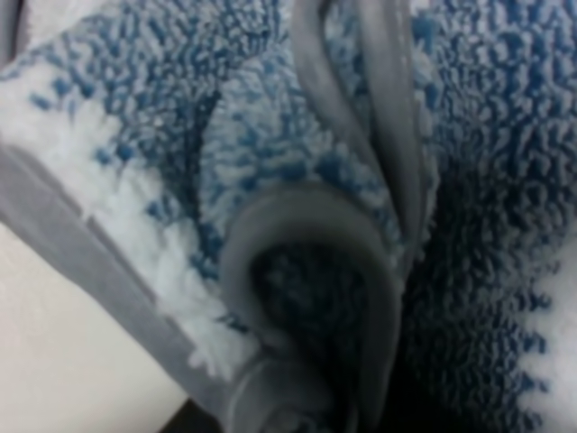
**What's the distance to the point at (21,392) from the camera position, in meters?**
0.101m.

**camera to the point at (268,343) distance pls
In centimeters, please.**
8.1cm.

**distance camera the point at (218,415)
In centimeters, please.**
8.3cm.

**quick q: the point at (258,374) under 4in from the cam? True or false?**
True.

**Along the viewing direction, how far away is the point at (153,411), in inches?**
4.3in.

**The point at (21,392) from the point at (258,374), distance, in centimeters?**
5.0cm.

